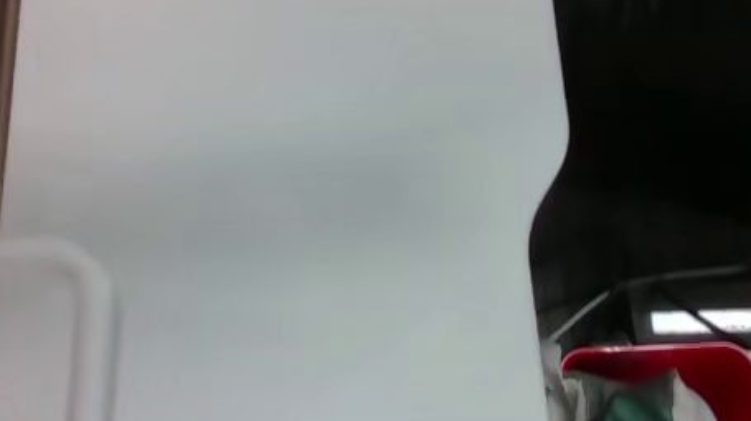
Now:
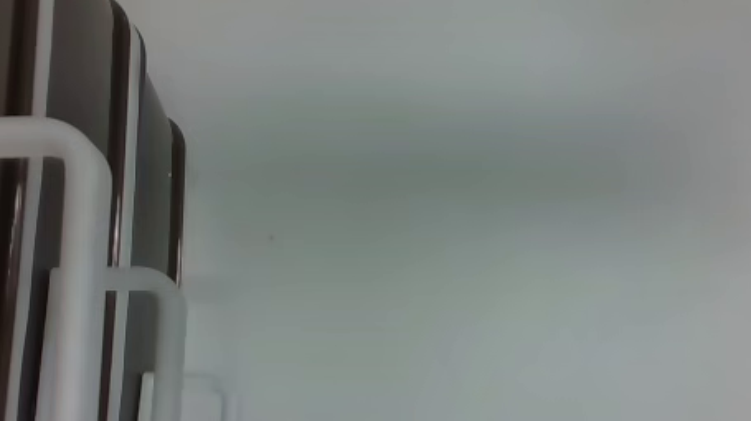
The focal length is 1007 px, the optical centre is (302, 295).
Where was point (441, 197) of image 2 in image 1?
[144, 227]
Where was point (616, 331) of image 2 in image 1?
[323, 349]
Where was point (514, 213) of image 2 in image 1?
[219, 239]
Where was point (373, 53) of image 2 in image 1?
[69, 86]
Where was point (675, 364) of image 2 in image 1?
[382, 377]
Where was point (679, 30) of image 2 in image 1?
[371, 53]
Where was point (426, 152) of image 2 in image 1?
[128, 183]
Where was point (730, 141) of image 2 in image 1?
[424, 157]
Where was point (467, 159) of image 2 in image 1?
[170, 188]
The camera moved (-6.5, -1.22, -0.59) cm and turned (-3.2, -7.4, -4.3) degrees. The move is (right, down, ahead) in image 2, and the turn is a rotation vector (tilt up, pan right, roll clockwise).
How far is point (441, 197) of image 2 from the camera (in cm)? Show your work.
Match in image 1: (144, 227)
Lens distortion: small
With the camera's turn undone = (144, 227) rotated by (3.2, 7.4, 4.3) degrees = (282, 165)
Shift in x = 282 - 441 = -159 px
Pixels from centre = 282 - 302 = -20 px
Depth = (focal length * move right - pixels from centre * move ahead) / shift = (1007 * (-6.5) - (-20) * (-0.59)) / (-159) = (-6545.5 - 11.8) / (-159) = -6557.3 / (-159) = 41.2 cm
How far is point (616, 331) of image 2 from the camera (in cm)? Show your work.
Match in image 1: (323, 349)
Lens distortion: small
With the camera's turn undone = (323, 349) rotated by (3.2, 7.4, 4.3) degrees = (452, 299)
Shift in x = 452 - 616 = -164 px
Pixels from centre = 452 - 302 = 150 px
Depth = (focal length * move right - pixels from centre * move ahead) / shift = (1007 * (-6.5) - 150 * (-0.59)) / (-164) = (-6545.5 - (-88.5)) / (-164) = -6457 / (-164) = 39.4 cm
